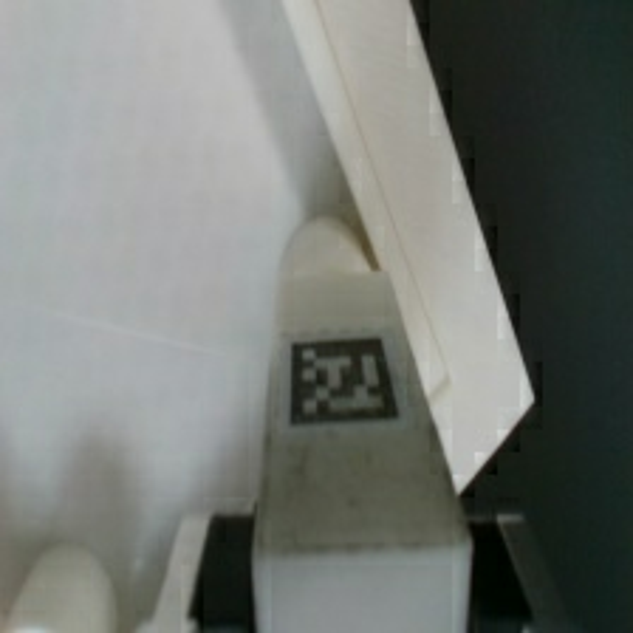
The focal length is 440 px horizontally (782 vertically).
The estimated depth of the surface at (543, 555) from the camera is 0.184 m.
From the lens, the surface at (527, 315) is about 0.166 m away.
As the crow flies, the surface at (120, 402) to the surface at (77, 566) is 0.037 m.
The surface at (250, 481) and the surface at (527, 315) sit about 0.108 m from each other.
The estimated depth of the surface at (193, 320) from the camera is 0.152 m.
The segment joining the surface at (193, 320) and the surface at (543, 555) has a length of 0.149 m.
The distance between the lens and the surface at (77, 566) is 0.158 m.
